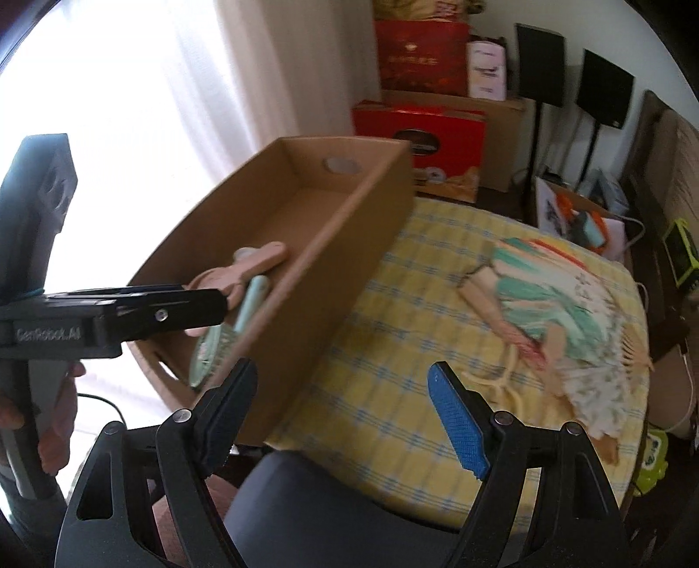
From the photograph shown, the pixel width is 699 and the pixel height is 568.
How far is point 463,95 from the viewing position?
491 mm

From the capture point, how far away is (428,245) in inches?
13.52

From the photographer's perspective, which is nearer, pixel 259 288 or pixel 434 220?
pixel 259 288

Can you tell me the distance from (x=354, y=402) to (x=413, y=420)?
0.196 ft

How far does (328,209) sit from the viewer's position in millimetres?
426

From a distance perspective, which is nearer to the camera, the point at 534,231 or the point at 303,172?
the point at 534,231

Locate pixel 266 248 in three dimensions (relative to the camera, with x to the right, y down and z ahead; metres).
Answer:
(-0.106, -0.057, 0.358)

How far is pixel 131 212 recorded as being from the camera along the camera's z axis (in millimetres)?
329

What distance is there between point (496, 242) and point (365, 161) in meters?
0.220

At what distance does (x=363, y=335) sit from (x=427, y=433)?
12.5cm

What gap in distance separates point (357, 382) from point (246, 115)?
1.355 feet

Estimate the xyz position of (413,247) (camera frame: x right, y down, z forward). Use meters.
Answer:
(0.093, -0.056, 0.347)

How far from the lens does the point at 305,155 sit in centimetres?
41.2

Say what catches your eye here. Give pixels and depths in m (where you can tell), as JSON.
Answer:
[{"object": "yellow checked cloth", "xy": [393, 306], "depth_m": 0.303}, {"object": "cream tassel cord", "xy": [512, 359]}]

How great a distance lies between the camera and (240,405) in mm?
90

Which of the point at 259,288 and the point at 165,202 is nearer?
the point at 259,288

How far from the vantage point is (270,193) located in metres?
0.431

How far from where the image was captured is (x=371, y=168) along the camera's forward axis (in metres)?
0.372
